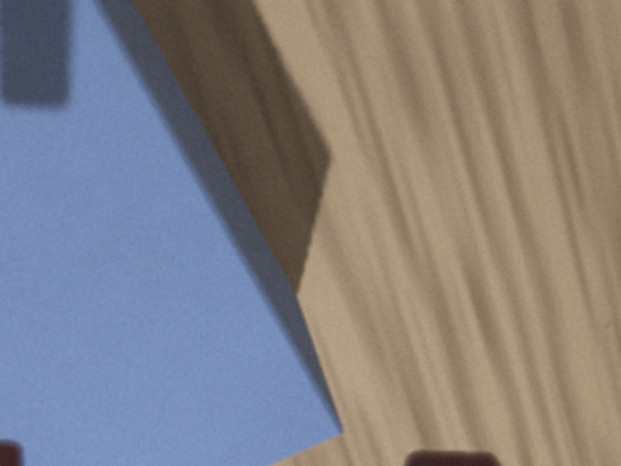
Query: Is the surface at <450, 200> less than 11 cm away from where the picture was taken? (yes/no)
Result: no
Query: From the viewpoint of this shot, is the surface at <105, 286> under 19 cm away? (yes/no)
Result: yes
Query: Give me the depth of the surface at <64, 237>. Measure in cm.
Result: roughly 12.6 cm
